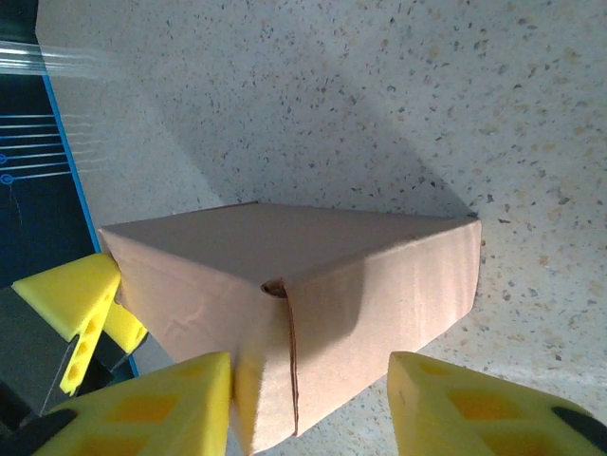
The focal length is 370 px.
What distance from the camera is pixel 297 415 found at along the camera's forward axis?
94mm

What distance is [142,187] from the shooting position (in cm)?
41.3

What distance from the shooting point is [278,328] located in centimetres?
8.4

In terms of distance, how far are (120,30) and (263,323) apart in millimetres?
396

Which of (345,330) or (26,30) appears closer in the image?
(345,330)

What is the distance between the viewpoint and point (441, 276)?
132 millimetres

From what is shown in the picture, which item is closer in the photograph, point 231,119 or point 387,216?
point 387,216

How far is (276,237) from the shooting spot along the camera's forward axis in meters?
0.13

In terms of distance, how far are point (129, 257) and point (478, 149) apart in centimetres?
14.8

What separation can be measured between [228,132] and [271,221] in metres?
0.12

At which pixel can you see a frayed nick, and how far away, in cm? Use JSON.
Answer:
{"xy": [276, 286], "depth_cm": 8.5}

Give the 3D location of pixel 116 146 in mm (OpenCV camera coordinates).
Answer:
(-229, -103, 448)

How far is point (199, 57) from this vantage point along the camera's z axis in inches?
10.65

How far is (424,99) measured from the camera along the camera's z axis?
15.4 centimetres

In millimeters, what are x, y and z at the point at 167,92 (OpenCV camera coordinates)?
(-119, -120, 319)

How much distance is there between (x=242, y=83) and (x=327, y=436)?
0.25m

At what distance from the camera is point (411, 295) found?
12.0cm

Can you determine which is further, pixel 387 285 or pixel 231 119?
pixel 231 119
